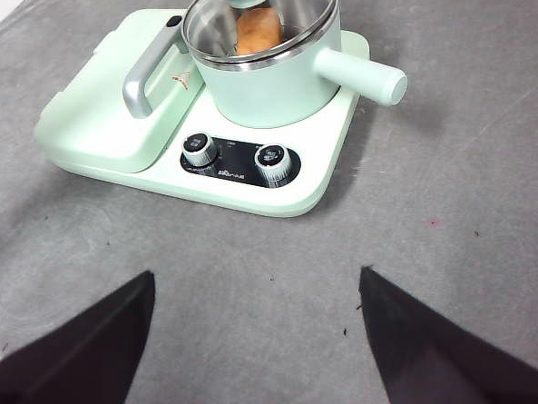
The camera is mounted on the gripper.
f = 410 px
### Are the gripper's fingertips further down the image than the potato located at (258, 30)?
yes

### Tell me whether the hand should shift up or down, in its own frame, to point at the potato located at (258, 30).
up

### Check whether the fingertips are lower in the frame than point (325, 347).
no

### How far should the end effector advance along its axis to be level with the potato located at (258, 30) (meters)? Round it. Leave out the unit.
0.32

